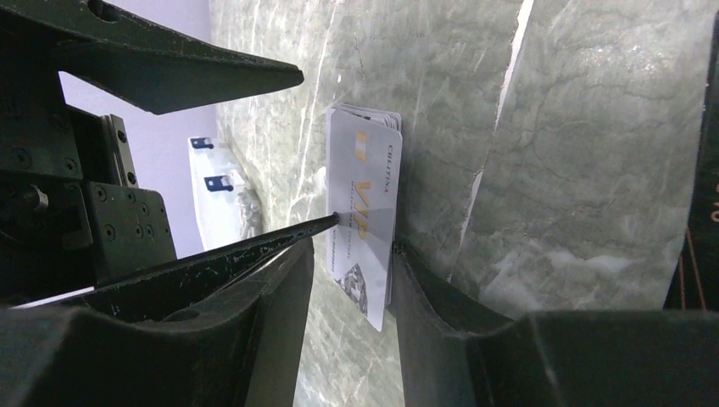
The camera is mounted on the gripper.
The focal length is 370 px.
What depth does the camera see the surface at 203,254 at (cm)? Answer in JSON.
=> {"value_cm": 13.0}
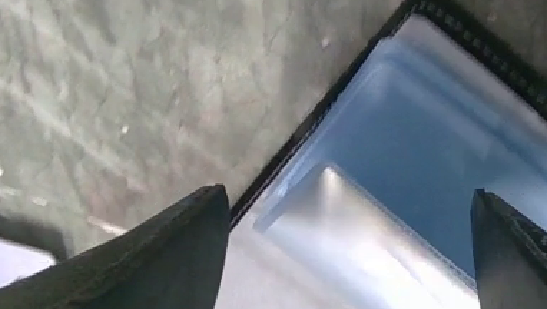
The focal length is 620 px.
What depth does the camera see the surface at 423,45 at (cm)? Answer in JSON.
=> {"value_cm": 14.6}
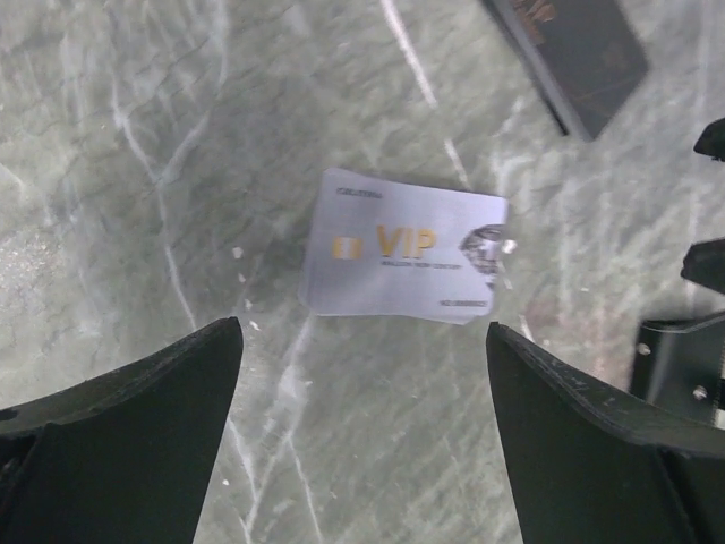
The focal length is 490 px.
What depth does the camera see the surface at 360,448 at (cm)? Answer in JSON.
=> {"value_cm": 22.4}
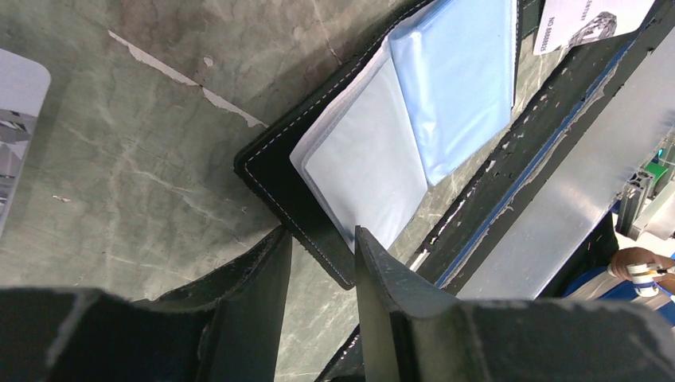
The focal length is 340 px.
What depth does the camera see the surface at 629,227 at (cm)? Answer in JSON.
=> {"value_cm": 81.1}
